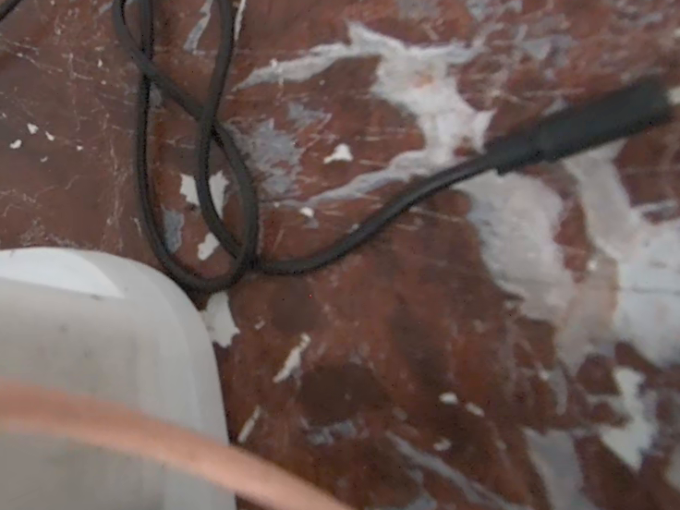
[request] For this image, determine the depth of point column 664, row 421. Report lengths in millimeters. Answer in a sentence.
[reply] The camera is separated from point column 664, row 421 by 111 millimetres.
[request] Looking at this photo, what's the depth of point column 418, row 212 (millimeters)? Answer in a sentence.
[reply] The depth of point column 418, row 212 is 120 millimetres.
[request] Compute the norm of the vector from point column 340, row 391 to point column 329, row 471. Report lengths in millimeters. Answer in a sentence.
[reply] The vector from point column 340, row 391 to point column 329, row 471 has a length of 13 millimetres.
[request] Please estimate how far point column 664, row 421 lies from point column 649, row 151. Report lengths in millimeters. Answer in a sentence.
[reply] Between point column 664, row 421 and point column 649, row 151, the distance is 37 millimetres.
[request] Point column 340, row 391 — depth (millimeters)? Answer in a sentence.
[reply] Point column 340, row 391 is at a depth of 120 millimetres.
